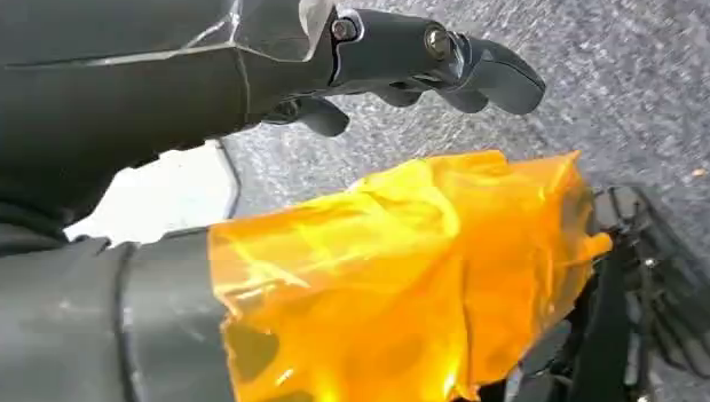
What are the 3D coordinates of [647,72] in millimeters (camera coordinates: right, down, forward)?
(312, -138, 501)

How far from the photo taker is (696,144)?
18.37 inches

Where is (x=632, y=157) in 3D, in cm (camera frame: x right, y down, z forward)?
(30.9, -4.9, 52.0)

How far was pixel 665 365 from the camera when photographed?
0.497m

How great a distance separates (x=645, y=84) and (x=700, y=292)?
22.7 centimetres

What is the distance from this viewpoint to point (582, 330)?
357 millimetres

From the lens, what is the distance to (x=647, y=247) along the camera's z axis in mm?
492

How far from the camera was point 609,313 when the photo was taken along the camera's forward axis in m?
0.374

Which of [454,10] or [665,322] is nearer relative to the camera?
[665,322]

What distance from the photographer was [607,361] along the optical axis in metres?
0.336

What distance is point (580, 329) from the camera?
0.362m

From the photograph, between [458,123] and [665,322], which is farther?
[458,123]

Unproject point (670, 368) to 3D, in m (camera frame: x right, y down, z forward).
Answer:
(0.345, 0.183, 0.493)

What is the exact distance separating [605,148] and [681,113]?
0.087m

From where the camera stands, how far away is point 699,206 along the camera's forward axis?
46.7 centimetres

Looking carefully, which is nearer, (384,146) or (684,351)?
(684,351)

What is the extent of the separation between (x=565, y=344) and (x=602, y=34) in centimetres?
36.7

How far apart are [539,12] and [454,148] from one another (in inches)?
8.62

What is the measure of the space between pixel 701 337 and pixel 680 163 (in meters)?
0.181

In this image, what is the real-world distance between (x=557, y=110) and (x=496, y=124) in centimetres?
9.4

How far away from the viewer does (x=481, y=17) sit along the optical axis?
2.179 ft
